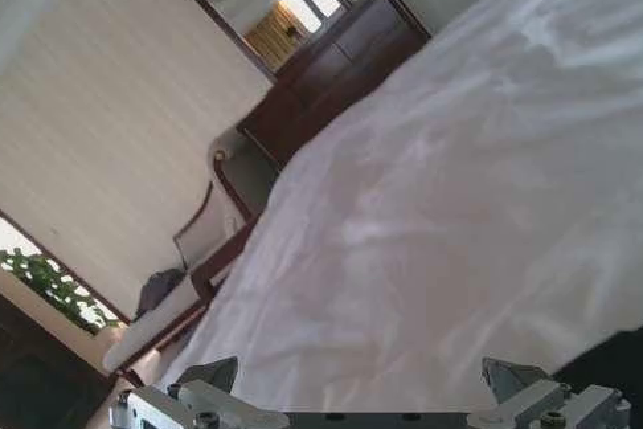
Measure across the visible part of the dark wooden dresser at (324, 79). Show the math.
Actual span ≈ 113.6 cm
Opposite edges: (254, 140), (407, 9)
Apparent span = √((407 - 254)² + (140 - 9)²) = 201 px
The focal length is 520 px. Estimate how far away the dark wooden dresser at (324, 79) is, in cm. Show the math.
Depth = focal length · actual span / apparent span = 520 · 113.6 / 201 = 293.9 cm
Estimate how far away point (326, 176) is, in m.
0.90
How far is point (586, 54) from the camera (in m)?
0.47
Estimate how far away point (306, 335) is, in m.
0.45
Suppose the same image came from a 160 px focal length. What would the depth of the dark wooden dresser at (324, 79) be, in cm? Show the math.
Depth = focal length · actual span / apparent span = 160 · 113.6 / 201 = 90.4 cm
